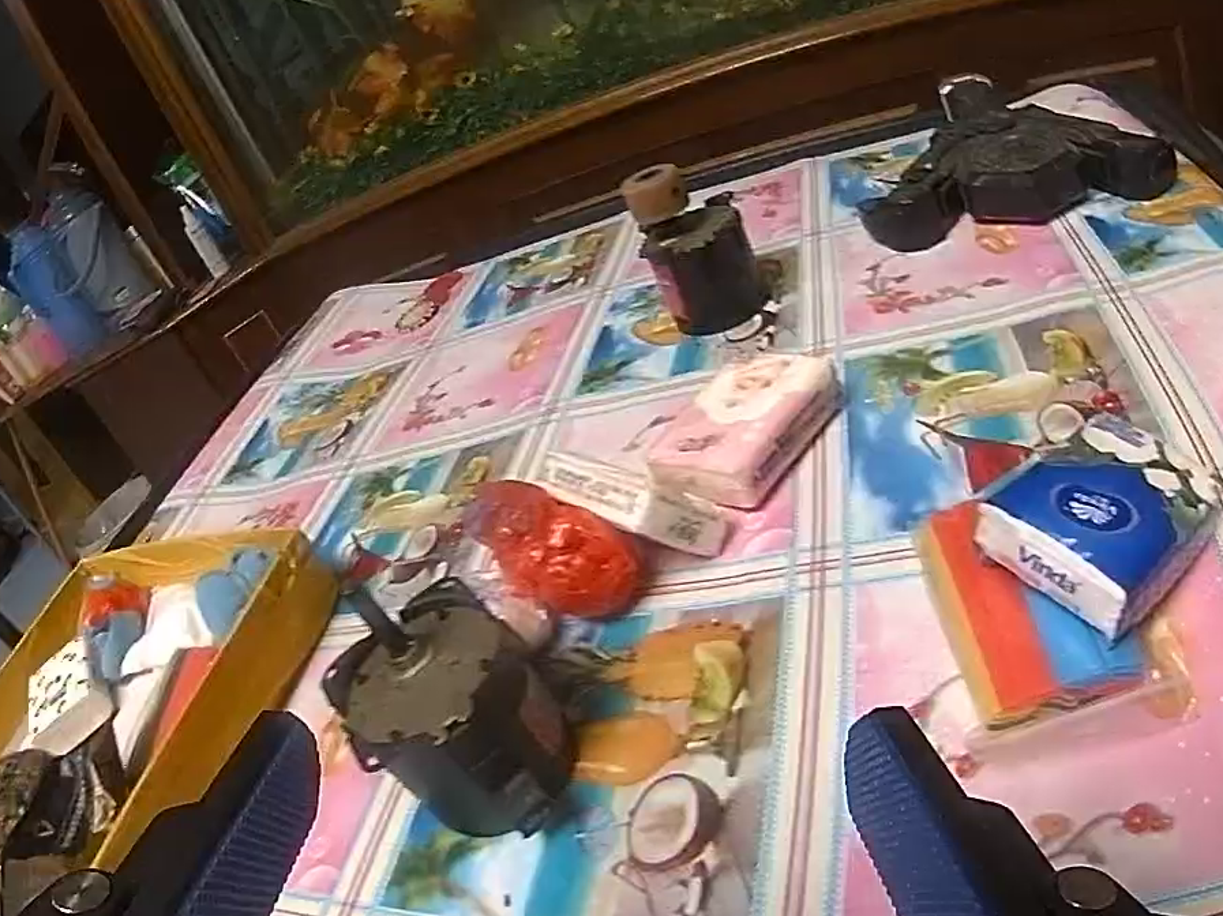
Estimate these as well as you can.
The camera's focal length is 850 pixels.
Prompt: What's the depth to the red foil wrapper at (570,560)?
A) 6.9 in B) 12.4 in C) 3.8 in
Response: B

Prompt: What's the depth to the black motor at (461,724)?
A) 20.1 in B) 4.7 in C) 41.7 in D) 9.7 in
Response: D

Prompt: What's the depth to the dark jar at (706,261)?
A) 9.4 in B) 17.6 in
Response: B

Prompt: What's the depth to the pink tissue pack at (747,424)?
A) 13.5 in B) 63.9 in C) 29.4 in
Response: A

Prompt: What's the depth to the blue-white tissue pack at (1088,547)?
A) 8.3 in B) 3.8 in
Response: A

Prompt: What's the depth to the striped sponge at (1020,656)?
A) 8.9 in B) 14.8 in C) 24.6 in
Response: A

